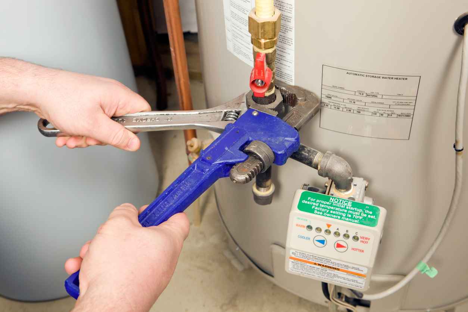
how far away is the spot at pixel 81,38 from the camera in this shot Maybe 101.0 cm.
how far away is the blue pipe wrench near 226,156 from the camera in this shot Maybe 77.8 cm.
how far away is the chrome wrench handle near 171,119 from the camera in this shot Maybe 85.4 cm.
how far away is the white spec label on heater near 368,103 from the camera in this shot Maybe 79.0 cm.
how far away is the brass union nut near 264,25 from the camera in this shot Maybe 74.3 cm.
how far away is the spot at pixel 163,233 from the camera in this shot Maybe 78.3 cm.
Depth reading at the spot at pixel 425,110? 77.7 cm or so.
